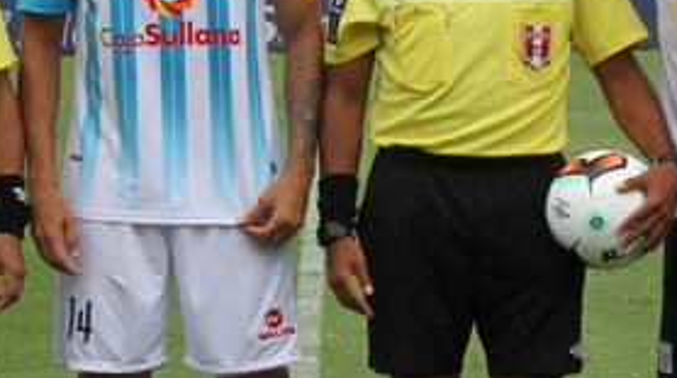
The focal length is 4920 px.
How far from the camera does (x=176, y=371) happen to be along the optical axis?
56.3 feet

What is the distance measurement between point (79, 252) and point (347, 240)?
62cm

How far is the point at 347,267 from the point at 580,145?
1911cm

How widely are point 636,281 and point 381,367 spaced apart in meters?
10.2

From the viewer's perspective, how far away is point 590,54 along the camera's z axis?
10700 mm

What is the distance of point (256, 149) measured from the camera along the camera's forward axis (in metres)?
10.2

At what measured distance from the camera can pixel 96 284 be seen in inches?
398

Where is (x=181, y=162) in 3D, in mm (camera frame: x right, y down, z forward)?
(-323, -55, 10119)

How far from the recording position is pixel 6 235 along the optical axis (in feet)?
33.4

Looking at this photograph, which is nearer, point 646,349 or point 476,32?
point 476,32

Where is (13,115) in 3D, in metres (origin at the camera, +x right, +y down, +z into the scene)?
(-0.68, -0.15, 10.30)

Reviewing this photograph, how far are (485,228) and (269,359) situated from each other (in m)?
0.56

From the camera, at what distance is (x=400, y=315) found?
1048 centimetres

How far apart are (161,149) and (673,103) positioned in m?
1.26

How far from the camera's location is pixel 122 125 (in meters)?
10.1

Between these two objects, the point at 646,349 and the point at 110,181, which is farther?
the point at 646,349

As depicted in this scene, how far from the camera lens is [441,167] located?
1043 cm

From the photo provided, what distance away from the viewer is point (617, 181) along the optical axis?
33.9 ft

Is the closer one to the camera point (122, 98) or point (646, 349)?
point (122, 98)

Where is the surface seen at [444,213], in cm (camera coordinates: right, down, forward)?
(22, 5, 1040)

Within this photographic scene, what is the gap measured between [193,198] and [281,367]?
0.41 meters
